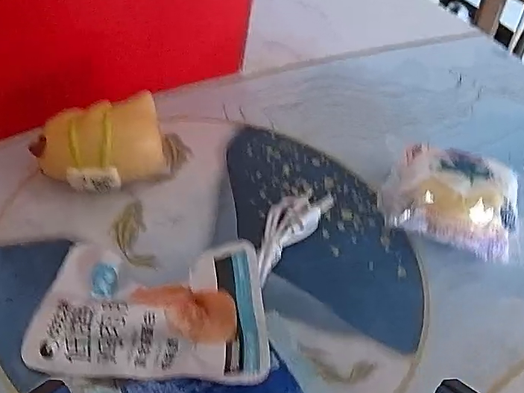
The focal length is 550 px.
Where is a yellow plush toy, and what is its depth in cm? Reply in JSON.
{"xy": [103, 139], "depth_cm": 28.6}
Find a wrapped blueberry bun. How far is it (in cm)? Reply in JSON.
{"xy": [458, 206], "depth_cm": 29.3}
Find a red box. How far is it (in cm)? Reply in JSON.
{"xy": [51, 54], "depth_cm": 30.6}
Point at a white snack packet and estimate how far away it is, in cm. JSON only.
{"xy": [141, 326], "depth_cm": 24.0}
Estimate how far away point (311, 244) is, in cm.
30.5
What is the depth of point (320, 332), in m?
0.269
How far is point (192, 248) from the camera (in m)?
0.294
